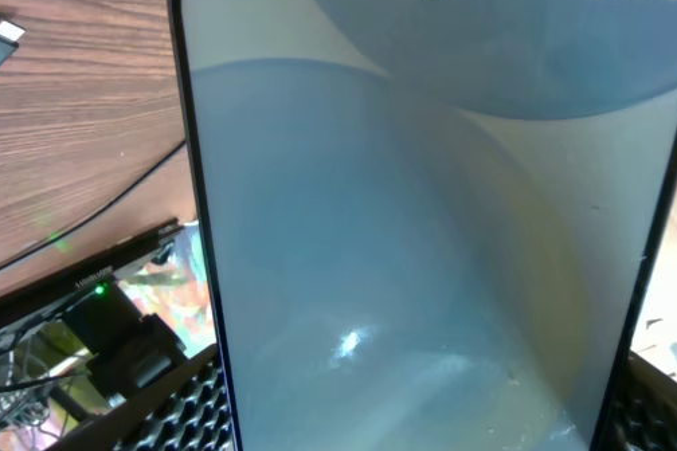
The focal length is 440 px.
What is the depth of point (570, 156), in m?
0.064
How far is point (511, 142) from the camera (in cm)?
6.4
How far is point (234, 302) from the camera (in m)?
0.077
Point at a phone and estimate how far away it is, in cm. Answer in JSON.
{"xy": [441, 112], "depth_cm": 6.3}
